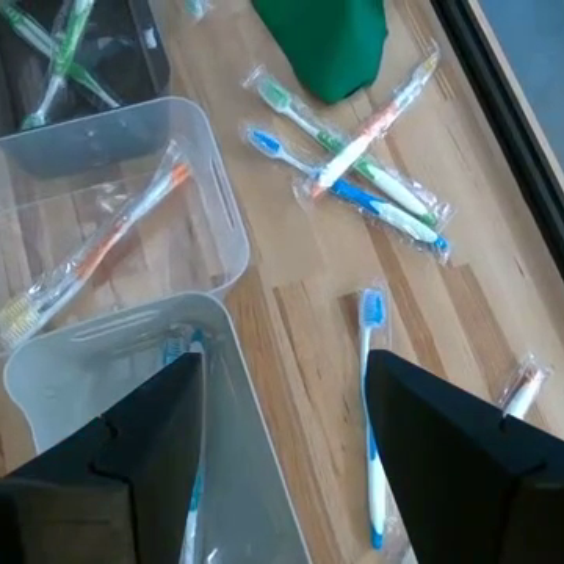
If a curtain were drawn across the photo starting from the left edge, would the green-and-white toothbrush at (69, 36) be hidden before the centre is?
yes
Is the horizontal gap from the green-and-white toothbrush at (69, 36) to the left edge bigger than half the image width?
no
